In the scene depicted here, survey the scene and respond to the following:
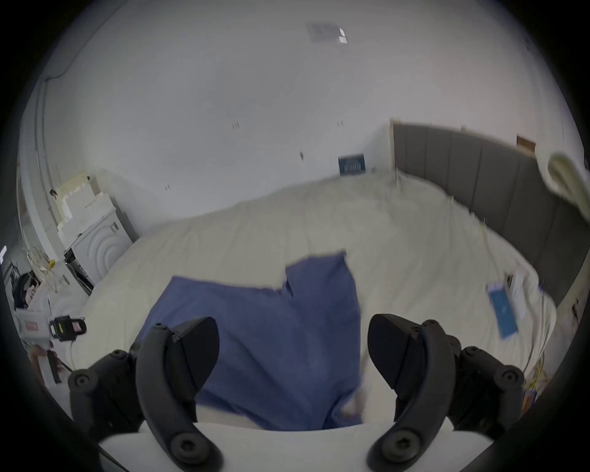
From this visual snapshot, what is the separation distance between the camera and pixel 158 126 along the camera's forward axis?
0.774 metres

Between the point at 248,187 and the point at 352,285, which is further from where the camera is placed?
the point at 248,187

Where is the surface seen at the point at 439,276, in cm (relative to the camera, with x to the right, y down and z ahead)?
(34.2, 9.5, 31.5)

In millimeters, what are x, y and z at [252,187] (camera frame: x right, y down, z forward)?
(-276, -317, 1083)

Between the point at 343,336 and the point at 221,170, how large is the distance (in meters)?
1.100

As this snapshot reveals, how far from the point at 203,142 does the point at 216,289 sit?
927 millimetres

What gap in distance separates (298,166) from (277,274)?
0.782m

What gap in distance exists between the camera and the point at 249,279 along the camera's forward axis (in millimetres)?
471

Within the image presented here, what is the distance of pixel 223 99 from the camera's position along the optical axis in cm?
76.1

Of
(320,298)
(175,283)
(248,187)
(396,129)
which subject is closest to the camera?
(320,298)

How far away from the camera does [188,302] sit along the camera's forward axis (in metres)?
0.431

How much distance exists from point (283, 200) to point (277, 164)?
290 mm

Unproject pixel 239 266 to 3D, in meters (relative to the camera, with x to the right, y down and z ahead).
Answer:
(-0.175, 0.095, 0.525)

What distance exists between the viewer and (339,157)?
1005 millimetres

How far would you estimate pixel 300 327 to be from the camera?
12.91 inches

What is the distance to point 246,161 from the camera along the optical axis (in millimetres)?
990

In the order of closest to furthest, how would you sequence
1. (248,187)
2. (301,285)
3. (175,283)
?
(301,285) → (175,283) → (248,187)

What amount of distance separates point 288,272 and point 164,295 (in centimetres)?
44.9

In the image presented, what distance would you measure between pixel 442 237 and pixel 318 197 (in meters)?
0.558

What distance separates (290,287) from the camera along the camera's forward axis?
41.3cm

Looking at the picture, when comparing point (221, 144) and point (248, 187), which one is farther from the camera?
point (248, 187)

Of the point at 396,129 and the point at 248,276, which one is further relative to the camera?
the point at 396,129

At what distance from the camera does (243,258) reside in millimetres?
553
